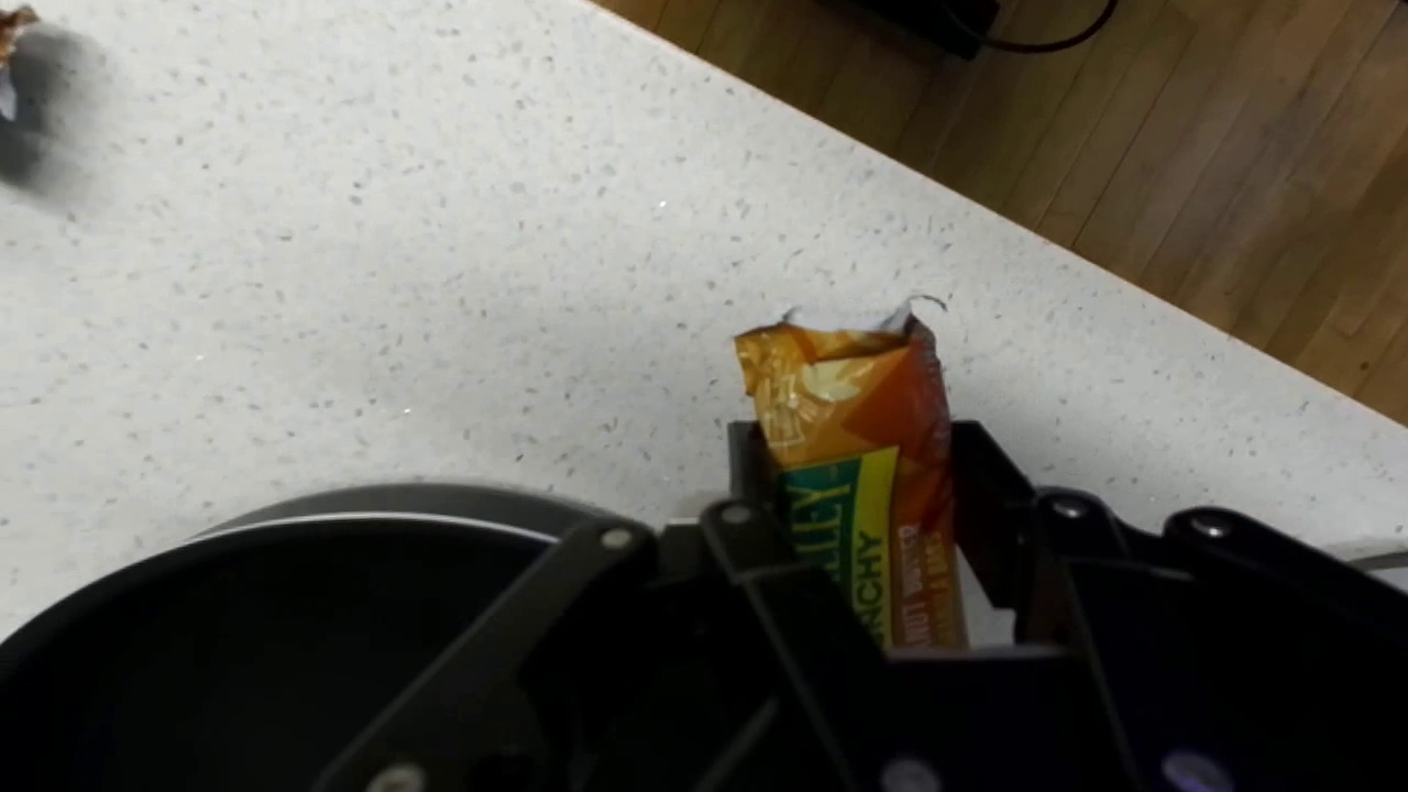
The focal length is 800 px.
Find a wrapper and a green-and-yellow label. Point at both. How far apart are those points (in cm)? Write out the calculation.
Wrapper: pixel (869, 413), depth ≈ 15.3 cm
Green-and-yellow label: pixel (844, 518), depth ≈ 15.4 cm
Difference across the image ≈ 2.1 cm
Depth difference = 15.4 - 15.3 = 0.1 cm
Straight-line distance = √(difference across the image² + depth difference²) = √(2.1² + 0.1²) = 2.1 cm
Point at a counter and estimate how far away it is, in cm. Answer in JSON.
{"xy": [439, 275], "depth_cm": 24.0}
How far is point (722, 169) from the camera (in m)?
0.238
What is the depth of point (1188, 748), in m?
0.072
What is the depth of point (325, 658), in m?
0.265
